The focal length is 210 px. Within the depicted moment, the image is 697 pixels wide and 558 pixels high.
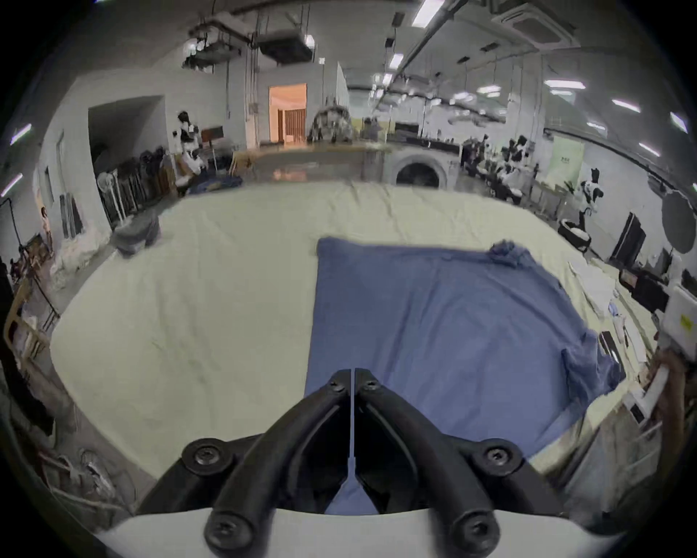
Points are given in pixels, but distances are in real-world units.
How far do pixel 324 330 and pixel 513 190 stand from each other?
477.1 centimetres

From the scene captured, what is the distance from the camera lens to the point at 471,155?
5.166 meters

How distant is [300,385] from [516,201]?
491.3cm

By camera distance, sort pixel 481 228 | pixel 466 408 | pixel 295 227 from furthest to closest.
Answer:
pixel 481 228
pixel 295 227
pixel 466 408

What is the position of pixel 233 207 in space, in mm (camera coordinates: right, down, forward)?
(-389, -242, 603)

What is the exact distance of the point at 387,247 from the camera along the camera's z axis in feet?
1.501

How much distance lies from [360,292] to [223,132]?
21.185ft

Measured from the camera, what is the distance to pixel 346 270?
38.5cm

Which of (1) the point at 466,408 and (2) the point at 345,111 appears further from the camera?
(2) the point at 345,111

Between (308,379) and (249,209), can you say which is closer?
(308,379)

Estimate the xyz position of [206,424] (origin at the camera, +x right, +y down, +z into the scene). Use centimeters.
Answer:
(-16.5, 16.8, 16.3)

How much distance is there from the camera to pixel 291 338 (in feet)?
0.886

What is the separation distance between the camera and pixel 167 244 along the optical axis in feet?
1.367

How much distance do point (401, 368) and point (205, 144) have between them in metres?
5.872

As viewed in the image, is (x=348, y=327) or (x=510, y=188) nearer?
(x=348, y=327)

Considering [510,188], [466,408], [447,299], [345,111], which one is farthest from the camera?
[510,188]

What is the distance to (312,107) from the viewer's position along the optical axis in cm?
450.6

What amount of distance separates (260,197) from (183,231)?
0.312 m

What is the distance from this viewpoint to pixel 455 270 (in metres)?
0.413

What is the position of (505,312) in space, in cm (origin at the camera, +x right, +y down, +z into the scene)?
(30.8, 6.5, 32.8)

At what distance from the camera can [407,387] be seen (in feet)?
0.754

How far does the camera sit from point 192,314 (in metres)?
0.273

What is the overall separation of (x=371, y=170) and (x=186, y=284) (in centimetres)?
141.4
